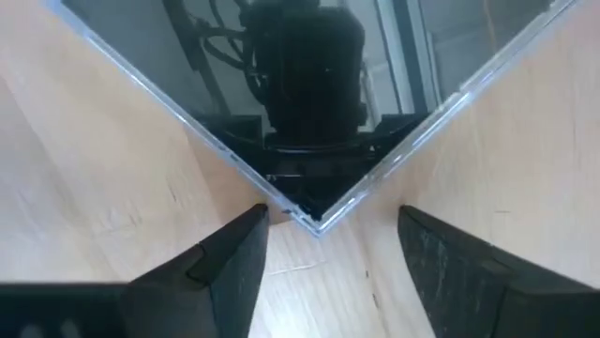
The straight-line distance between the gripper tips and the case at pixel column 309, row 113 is 4.0 cm.
